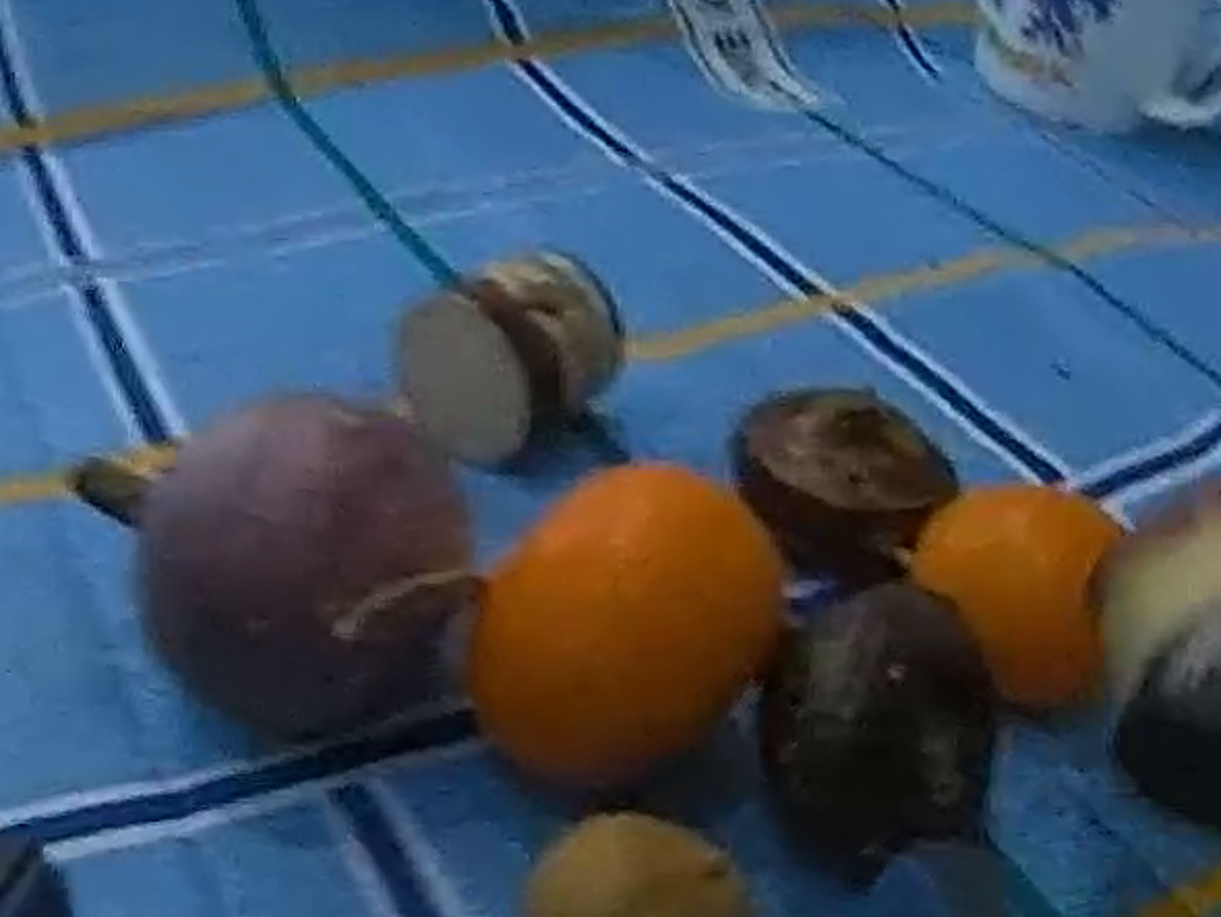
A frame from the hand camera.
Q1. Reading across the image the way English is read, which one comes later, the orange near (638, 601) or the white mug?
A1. the white mug

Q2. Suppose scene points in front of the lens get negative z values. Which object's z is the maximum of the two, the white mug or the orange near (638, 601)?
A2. the orange

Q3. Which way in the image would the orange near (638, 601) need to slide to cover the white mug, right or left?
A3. right

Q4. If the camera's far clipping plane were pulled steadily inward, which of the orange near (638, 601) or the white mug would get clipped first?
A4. the white mug

